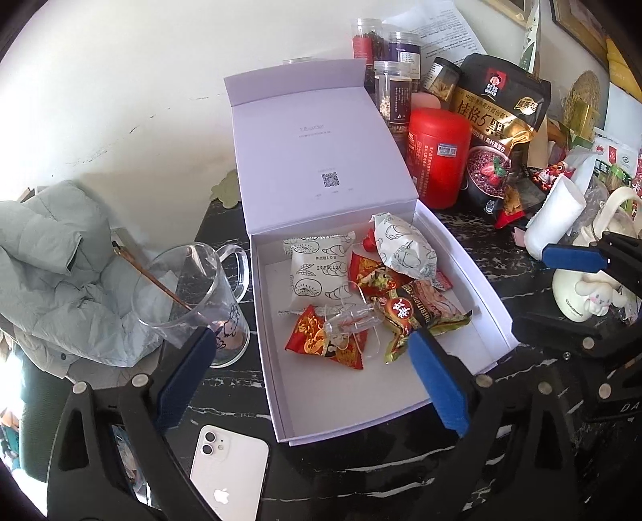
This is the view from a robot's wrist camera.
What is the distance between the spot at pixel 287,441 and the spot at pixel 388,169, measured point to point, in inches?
12 in
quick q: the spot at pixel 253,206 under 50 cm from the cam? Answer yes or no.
yes
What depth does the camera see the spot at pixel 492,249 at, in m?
0.30 m
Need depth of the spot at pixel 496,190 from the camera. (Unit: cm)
30 cm
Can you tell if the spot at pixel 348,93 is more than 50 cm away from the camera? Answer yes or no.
no
